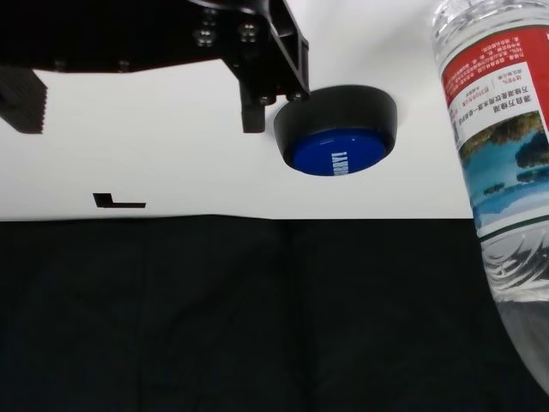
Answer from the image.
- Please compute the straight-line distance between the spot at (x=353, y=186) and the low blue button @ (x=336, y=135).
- 19.4cm
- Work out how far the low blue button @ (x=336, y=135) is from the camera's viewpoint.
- 33.2cm
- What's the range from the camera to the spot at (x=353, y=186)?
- 51.9cm
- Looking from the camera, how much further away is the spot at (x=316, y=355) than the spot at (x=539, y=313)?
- 35.3cm
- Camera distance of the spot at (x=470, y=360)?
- 56.1cm
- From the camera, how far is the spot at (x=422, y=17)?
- 27.8cm
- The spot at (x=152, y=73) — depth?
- 30.9cm
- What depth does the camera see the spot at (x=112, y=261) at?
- 52.9cm
